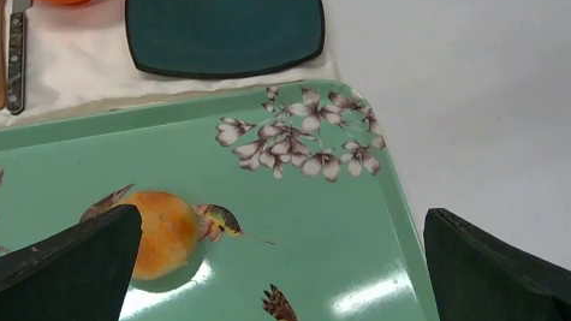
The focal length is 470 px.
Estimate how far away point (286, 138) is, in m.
0.404
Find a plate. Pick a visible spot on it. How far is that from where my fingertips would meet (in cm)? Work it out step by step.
Where the fingertips would meet: pixel (279, 215), depth ≈ 14.9 cm
Plate: pixel (222, 5), depth ≈ 45.5 cm
Ahead = object depth − fingertip depth = 45.5 − 14.9 = 30.6 cm
Right of the fingertips ≈ -6.6 cm
Down from the fingertips ≈ -16.9 cm
Straight-line distance = √(ahead² + right² + down²) = √(30.6² + (-6.6)² + (-16.9)²) = 35.6 cm
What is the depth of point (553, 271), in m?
0.093
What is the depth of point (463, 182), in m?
0.399
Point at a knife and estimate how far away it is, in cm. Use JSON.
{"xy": [22, 1], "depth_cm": 45.6}
